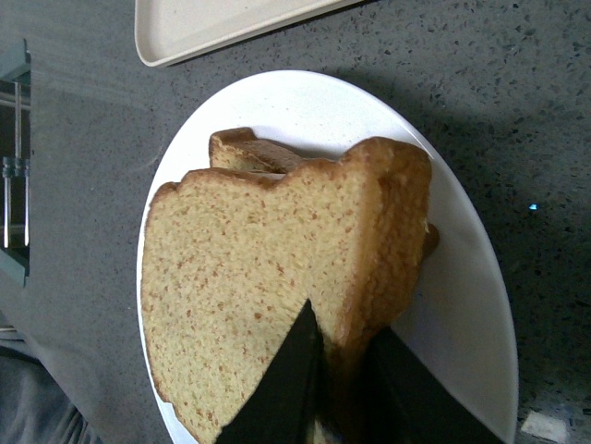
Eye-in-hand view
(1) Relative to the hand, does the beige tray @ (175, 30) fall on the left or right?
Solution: left
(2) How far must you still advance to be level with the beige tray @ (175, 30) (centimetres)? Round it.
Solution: 22cm
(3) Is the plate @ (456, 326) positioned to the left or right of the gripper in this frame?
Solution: right
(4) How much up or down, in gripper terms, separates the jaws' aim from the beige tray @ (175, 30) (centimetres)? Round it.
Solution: up 6cm
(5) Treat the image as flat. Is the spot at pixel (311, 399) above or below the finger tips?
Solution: below
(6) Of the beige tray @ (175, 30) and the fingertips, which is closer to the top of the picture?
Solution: the beige tray @ (175, 30)
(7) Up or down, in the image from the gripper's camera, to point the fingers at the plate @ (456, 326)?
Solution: down
